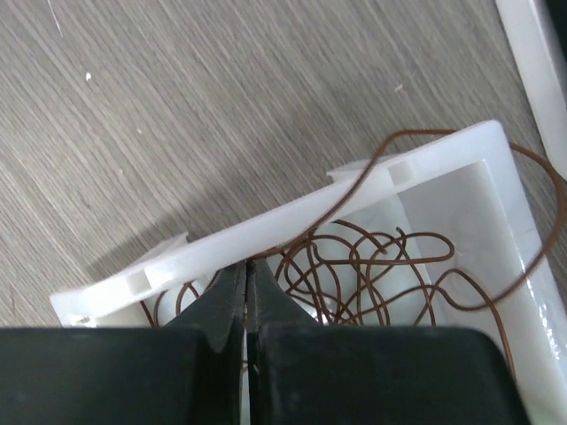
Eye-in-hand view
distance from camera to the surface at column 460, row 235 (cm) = 15.2
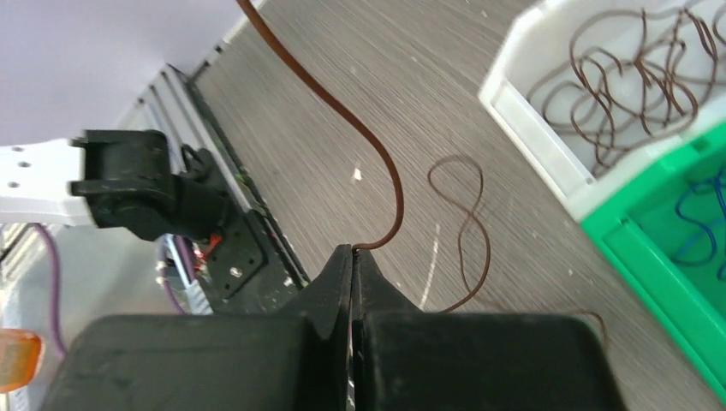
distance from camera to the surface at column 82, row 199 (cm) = 29.6
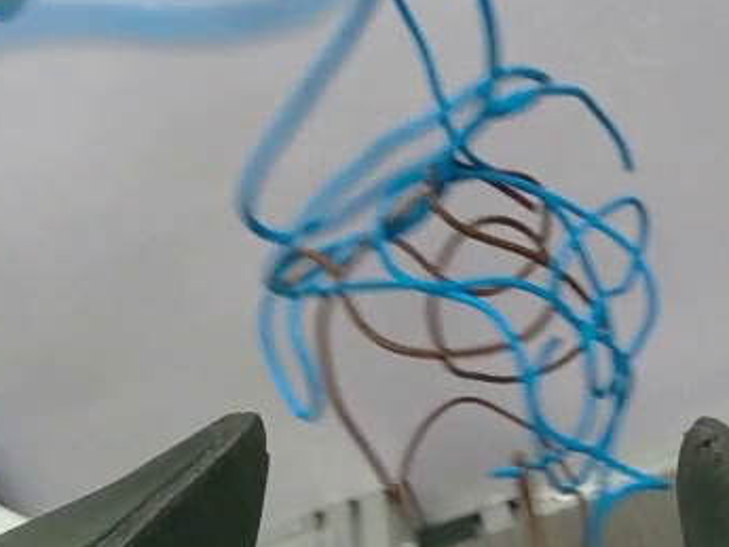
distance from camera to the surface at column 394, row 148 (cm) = 63.3
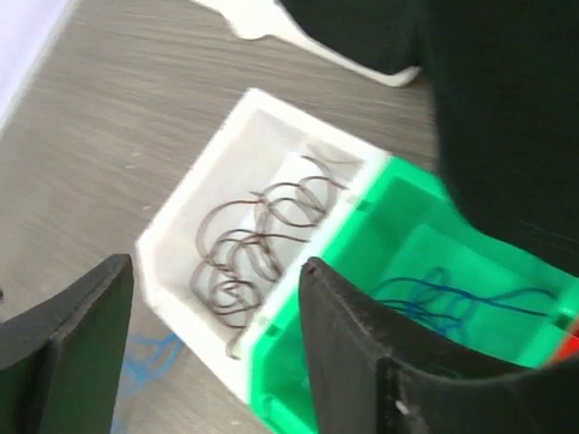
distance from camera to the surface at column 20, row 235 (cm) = 53.3
